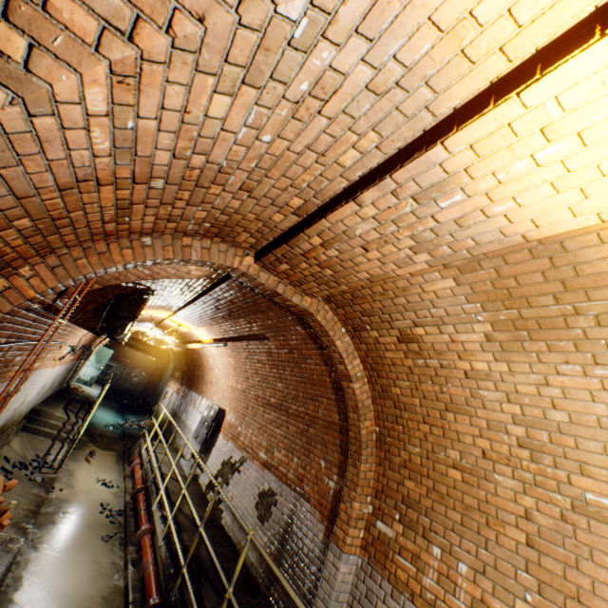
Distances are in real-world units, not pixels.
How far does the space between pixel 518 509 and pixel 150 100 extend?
12.2 ft

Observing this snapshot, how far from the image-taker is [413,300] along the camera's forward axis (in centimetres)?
279

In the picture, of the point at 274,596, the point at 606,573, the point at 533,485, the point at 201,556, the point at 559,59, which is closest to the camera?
the point at 559,59

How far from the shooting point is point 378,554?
3.40 m

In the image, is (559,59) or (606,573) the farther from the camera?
(606,573)

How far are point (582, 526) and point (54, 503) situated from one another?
29.2 feet

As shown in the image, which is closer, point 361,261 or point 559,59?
point 559,59

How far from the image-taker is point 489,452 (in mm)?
2725

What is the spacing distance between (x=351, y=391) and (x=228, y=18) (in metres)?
3.74

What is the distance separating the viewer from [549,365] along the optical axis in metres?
2.20

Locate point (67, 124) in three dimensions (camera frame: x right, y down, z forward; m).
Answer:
(-0.96, -0.73, 1.24)

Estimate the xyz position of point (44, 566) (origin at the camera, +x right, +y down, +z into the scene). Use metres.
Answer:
(-4.06, 4.10, 4.75)

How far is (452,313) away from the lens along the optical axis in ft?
8.47

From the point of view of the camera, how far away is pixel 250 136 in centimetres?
159

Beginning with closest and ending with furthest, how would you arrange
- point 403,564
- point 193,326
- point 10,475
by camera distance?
1. point 403,564
2. point 10,475
3. point 193,326

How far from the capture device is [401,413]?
141 inches

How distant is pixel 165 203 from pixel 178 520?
6033 millimetres

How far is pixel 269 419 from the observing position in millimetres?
6648

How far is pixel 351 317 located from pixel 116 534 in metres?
6.95

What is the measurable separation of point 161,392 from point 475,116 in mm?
21957

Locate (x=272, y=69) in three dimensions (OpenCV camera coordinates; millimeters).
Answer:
(-126, -924, 1199)

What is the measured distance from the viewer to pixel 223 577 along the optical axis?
316cm
